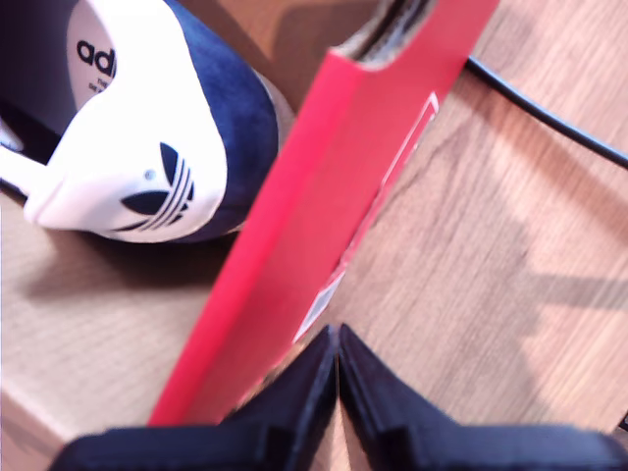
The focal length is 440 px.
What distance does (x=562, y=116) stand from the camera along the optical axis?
6.09 inches

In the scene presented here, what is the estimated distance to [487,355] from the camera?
0.171 metres

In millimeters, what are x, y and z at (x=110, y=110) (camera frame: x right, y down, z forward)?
(-44, -28, 92)

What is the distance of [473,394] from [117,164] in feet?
0.493

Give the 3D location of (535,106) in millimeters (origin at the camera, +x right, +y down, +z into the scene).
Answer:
(71, -47, 151)

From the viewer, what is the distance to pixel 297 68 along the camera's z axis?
0.180 metres

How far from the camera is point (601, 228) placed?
155 millimetres

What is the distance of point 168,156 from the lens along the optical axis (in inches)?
3.92

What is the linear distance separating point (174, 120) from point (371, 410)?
74 mm

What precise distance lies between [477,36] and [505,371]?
121 millimetres

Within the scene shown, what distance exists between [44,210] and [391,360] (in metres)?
0.136

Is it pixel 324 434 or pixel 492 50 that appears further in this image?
pixel 492 50

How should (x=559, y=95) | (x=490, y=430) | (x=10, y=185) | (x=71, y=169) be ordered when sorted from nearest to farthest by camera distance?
(x=490, y=430) → (x=71, y=169) → (x=10, y=185) → (x=559, y=95)

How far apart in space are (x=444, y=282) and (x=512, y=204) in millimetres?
38

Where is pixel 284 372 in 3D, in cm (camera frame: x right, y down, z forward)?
(-0.9, 2.9, 10.1)

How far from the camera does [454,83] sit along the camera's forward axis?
0.163 m

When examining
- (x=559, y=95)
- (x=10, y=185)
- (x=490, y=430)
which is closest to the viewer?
(x=490, y=430)

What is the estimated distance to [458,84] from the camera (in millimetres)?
163

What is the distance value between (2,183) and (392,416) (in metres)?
0.123

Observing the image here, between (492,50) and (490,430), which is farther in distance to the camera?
(492,50)

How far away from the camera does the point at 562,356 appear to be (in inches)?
6.43

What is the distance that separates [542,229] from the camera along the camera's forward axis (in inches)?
6.32

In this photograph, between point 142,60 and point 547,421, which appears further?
point 547,421
